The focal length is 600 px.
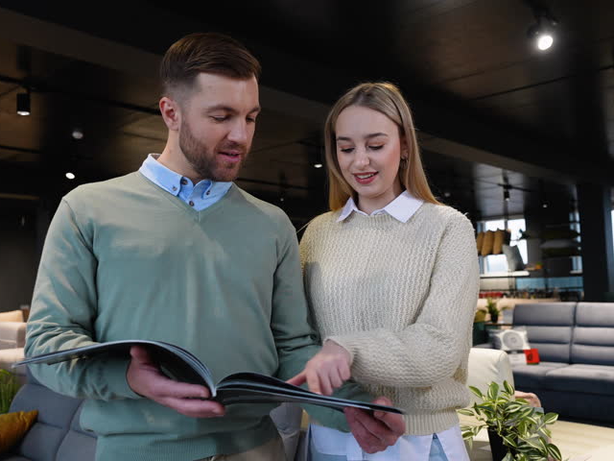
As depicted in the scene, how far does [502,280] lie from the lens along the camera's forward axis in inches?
605

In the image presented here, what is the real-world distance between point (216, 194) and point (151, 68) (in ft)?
10.6

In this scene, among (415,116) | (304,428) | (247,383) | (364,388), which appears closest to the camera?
(247,383)

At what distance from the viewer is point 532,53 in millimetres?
4649

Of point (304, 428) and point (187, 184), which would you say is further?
point (304, 428)

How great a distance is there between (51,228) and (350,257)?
22.6 inches

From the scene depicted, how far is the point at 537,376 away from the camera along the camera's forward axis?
17.4 ft

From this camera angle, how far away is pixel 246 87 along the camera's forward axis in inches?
42.7

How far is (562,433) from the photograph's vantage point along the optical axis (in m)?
3.33

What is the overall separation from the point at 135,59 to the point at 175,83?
305 centimetres

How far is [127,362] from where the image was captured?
935 millimetres

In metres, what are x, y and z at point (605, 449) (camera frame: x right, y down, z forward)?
(1.07, 0.78, 2.09)

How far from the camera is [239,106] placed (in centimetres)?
107

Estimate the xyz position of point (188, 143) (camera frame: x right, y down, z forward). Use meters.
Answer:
(-0.21, -0.16, 1.08)

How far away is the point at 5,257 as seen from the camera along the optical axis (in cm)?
1180

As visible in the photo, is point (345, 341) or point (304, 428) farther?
point (304, 428)

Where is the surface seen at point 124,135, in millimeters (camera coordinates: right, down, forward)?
(-2065, -1070, 6858)

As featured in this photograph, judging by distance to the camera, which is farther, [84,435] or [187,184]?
[84,435]

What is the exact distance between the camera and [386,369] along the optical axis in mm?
982

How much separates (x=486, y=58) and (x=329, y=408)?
4.23m

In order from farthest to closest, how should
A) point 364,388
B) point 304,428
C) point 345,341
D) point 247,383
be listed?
1. point 304,428
2. point 364,388
3. point 345,341
4. point 247,383

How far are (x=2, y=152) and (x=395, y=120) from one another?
7.75m

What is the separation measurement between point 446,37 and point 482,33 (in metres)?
0.25
